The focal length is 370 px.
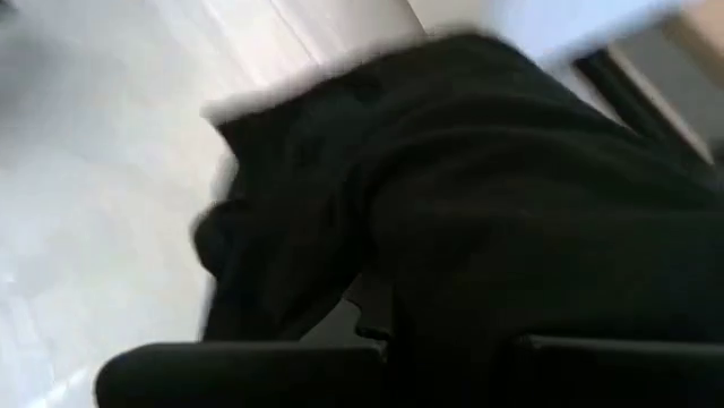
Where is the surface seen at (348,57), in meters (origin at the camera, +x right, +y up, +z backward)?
(-0.014, 0.153, -0.378)

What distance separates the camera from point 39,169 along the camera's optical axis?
0.37 m

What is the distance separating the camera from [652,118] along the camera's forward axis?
343 millimetres

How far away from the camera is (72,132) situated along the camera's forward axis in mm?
378

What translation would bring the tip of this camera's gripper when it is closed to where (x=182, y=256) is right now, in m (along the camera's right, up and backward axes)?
(-0.177, -0.029, -0.229)

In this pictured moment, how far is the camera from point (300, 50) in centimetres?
38.5

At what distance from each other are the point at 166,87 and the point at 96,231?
161 millimetres

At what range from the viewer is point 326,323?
0.07 meters

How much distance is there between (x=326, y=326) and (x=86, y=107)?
448mm

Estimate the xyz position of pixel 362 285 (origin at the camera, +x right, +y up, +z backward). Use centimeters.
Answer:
(0.0, -1.8, -8.1)

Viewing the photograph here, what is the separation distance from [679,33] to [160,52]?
541 mm

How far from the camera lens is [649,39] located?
0.37 metres

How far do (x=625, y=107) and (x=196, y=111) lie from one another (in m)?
0.42

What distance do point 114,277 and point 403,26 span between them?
1.227 feet

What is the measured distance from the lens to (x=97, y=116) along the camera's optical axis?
15.00 inches

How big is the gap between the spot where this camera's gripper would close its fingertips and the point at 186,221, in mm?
296

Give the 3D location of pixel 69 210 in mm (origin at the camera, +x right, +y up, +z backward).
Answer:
(-288, -5, -356)

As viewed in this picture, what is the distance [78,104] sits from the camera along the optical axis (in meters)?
0.39

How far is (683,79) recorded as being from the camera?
0.35 metres

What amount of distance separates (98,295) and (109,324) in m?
0.03

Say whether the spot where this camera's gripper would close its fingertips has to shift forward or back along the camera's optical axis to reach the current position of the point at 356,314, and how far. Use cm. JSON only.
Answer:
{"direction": "back", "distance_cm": 4.2}

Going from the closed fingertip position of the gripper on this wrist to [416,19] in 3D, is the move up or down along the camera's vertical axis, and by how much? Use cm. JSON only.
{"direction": "up", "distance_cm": 21.3}
